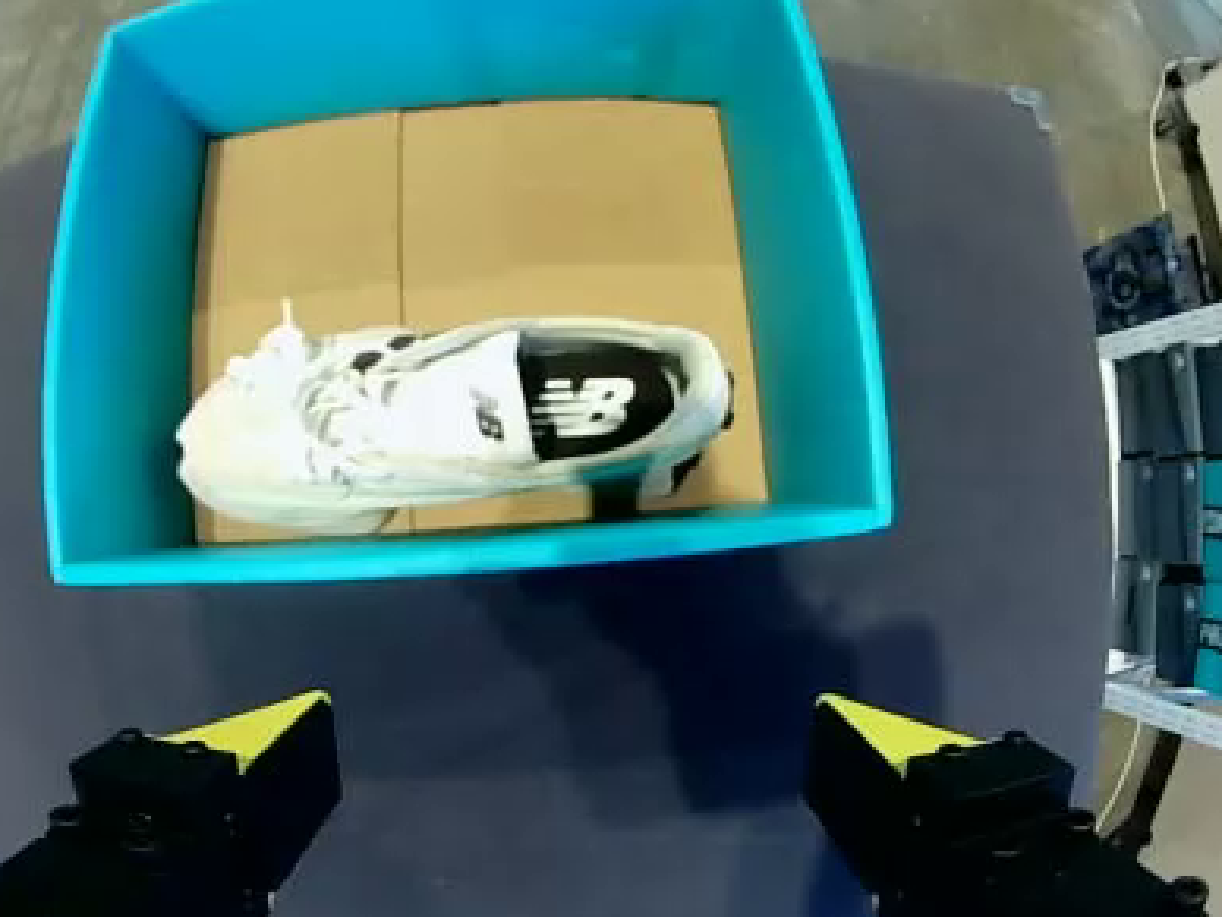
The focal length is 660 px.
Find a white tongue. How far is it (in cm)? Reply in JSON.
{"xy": [458, 408], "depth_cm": 27.2}
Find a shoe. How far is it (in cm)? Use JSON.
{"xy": [332, 433], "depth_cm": 28.6}
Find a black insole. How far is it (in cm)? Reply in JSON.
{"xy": [599, 398], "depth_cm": 33.4}
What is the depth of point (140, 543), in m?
0.301
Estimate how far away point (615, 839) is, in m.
0.377
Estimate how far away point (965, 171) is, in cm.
41.1
